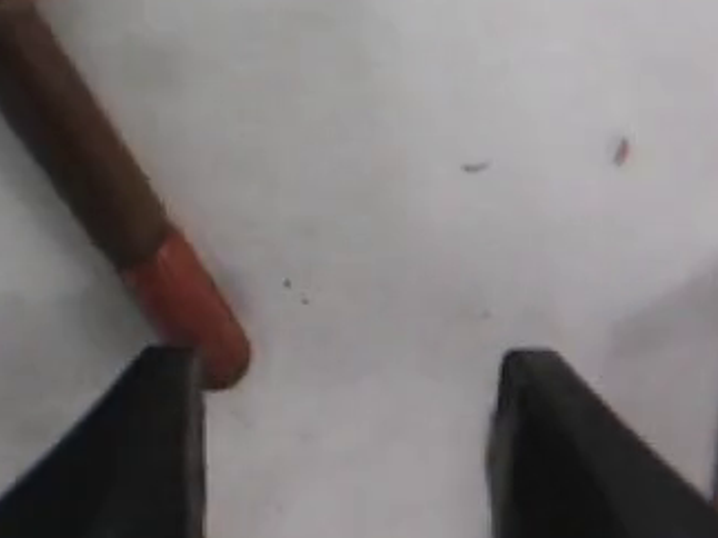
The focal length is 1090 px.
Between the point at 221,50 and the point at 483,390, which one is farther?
the point at 483,390

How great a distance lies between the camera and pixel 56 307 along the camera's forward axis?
0.15m

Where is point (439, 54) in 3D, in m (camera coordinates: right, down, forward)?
(0.011, -0.029, 0.145)

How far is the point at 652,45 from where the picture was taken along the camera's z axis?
0.510 ft

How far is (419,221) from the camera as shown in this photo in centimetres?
15.9

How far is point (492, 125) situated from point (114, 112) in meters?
0.05

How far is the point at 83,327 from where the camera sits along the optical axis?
14.9cm

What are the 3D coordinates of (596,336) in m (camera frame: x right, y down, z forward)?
(0.039, 0.011, 0.183)

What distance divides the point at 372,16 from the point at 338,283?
41 mm

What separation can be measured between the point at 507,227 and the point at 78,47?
0.07m

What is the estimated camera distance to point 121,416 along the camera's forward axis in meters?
0.10

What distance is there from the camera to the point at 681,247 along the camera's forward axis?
17.9 centimetres

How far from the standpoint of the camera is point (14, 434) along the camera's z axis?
0.15m

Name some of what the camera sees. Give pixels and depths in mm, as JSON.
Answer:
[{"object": "rusty flanged bolt", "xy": [36, 114], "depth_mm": 119}]

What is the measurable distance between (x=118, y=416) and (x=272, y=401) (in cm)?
6.9

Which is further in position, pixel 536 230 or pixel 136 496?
pixel 536 230

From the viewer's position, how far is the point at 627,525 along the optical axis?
0.09 metres

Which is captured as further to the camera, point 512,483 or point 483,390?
point 483,390
